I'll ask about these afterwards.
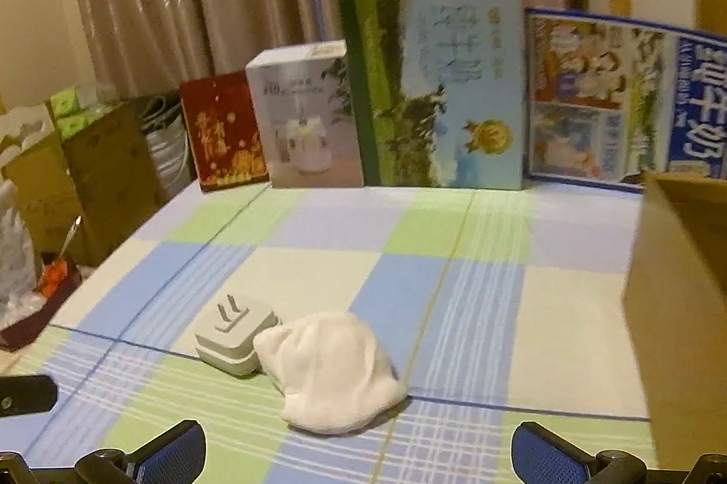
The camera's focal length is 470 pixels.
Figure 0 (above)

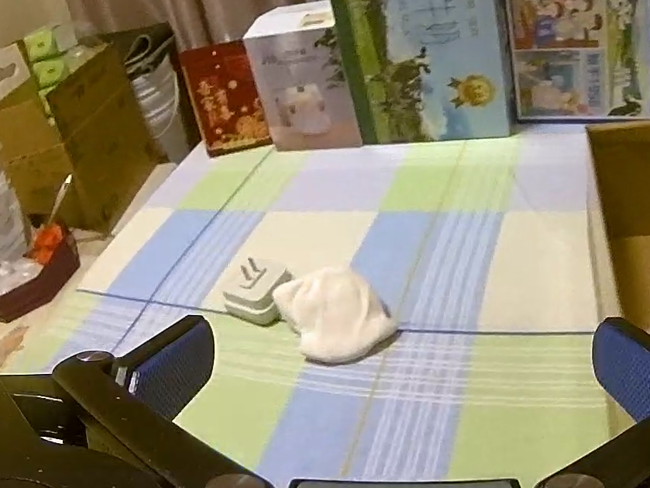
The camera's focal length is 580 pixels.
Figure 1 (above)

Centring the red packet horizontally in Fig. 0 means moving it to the right.
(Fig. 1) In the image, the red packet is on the left.
